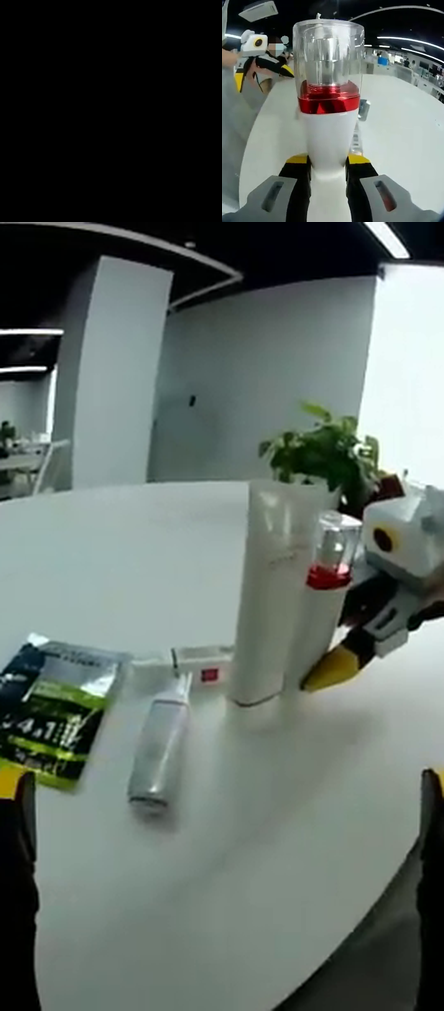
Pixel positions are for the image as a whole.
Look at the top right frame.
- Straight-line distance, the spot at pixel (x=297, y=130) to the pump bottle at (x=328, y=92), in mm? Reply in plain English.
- About 177 mm, straight-line.
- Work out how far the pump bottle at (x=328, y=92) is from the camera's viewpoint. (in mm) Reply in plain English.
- 54 mm or so.
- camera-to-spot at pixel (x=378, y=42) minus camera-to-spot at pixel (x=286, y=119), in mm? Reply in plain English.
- Looks like 3531 mm.
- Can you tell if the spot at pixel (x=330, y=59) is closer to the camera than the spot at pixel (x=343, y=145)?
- yes
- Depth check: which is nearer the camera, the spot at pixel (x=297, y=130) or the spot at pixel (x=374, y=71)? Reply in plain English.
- The spot at pixel (x=297, y=130) is closer.
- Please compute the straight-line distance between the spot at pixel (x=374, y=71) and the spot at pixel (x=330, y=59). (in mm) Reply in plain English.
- The distance is about 3147 mm.
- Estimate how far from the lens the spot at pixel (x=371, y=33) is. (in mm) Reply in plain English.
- I'd estimate 3570 mm.
